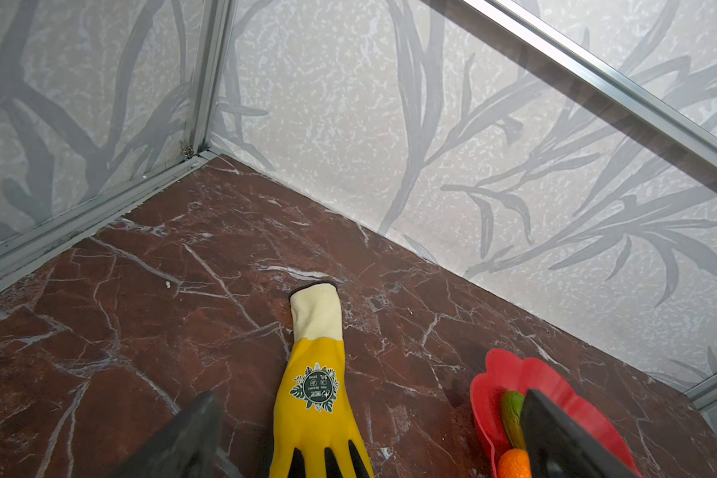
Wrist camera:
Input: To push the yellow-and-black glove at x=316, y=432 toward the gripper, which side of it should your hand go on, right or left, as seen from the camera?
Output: Left
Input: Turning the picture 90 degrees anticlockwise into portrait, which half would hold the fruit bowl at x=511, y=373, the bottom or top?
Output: Top
